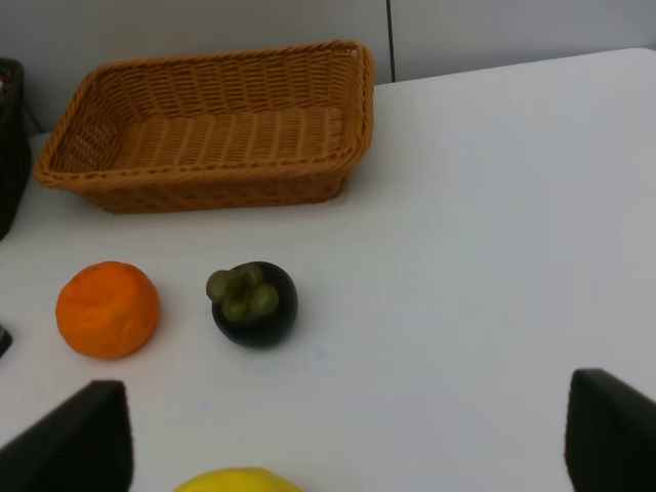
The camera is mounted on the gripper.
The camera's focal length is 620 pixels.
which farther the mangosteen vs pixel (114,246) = pixel (114,246)
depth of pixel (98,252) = 55.2 cm
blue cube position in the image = not in this picture
